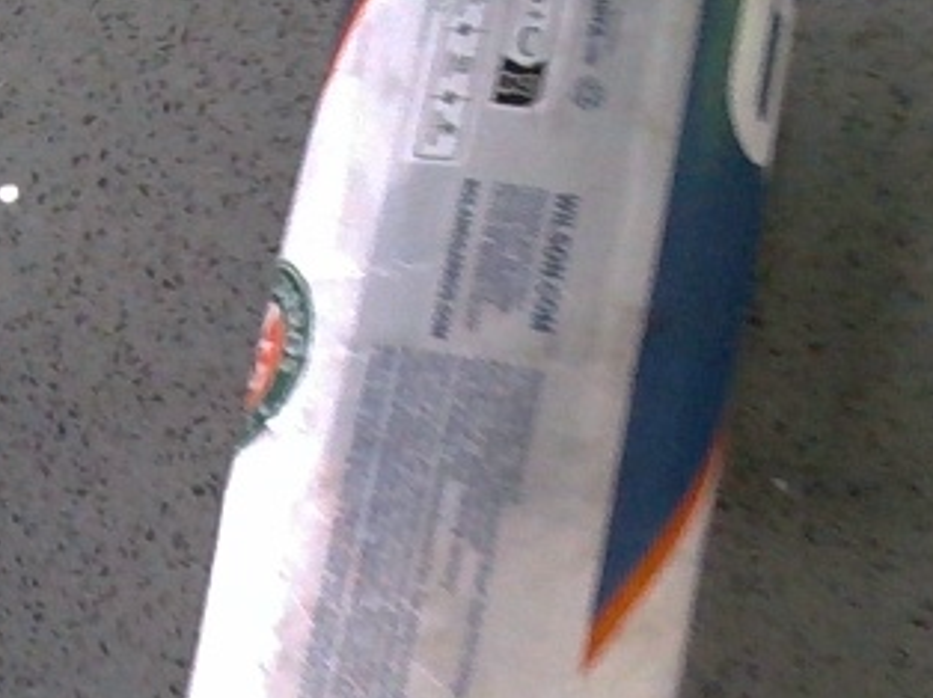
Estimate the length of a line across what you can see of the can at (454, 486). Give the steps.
Physical size ~ 6.6 cm
Opposite edges: (240, 447), (705, 532)
Size in pixels = sqrt((705 - 240)**2 + (532 - 447)**2) = 473 px
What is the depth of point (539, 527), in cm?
15.0
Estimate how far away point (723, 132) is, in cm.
15.9
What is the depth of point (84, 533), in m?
0.23
